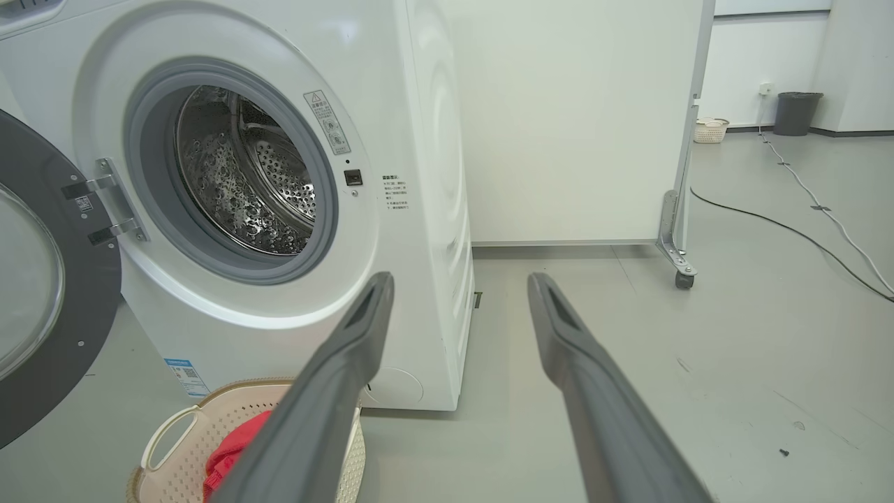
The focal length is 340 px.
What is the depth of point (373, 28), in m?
0.374
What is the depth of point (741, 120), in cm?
261.7
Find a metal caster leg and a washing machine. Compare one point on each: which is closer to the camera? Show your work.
Metal caster leg: at (687, 271), depth: about 93.0 cm
Washing machine: at (163, 193), depth: about 56.3 cm
Depths: 56.3 < 93.0
Answer: washing machine
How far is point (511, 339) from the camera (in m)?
0.868
